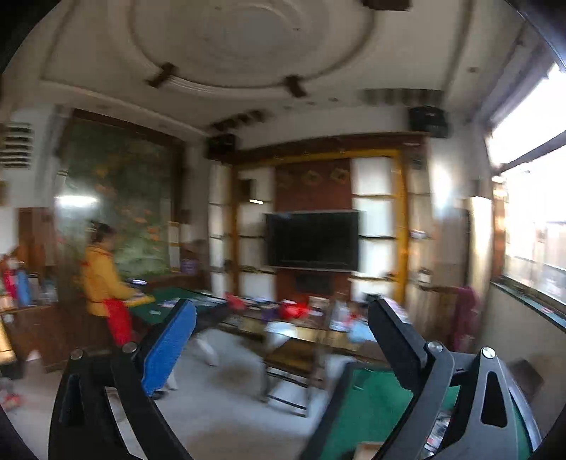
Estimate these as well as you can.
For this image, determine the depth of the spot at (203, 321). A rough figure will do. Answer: 159 centimeters.
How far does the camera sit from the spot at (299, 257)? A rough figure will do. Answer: 257 centimeters.
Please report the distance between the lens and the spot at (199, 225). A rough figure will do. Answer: 330 centimeters.
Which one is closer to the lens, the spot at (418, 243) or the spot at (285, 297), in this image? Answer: The spot at (418, 243).
